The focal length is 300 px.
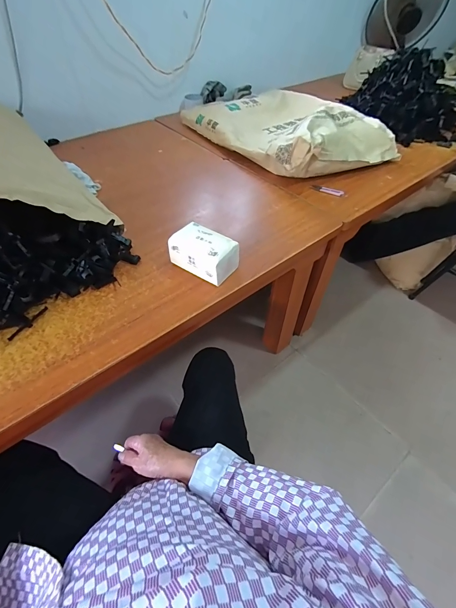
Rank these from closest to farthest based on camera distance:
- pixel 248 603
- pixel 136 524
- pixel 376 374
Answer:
pixel 248 603, pixel 136 524, pixel 376 374

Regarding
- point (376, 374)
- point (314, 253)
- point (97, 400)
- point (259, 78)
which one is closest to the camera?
point (314, 253)

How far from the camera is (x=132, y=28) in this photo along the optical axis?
100.0 cm

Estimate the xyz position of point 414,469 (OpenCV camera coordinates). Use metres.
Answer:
(0.571, 0.507, 0.912)

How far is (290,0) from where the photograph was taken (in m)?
1.321

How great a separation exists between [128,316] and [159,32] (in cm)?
110.5

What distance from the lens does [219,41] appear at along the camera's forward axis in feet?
3.959

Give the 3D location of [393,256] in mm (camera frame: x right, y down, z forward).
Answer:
(792, -228, 1425)

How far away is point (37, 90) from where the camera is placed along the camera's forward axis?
0.968 meters

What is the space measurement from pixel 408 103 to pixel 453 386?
1068 mm

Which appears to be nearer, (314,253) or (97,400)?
(314,253)

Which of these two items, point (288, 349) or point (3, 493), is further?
point (288, 349)

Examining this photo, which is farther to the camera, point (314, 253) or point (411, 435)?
point (411, 435)

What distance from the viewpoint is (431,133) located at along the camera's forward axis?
3.765 ft

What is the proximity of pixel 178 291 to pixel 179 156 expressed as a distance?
0.660 metres

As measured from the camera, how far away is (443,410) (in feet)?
3.428

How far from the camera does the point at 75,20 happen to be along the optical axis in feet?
3.061

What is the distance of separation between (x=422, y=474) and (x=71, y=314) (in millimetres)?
1073

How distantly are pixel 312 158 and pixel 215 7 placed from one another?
814 mm

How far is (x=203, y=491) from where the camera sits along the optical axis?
1.296ft

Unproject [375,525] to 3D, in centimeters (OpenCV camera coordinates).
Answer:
(41.6, 62.2, 83.7)

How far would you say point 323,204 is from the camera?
840 mm

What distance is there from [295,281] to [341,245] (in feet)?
0.614
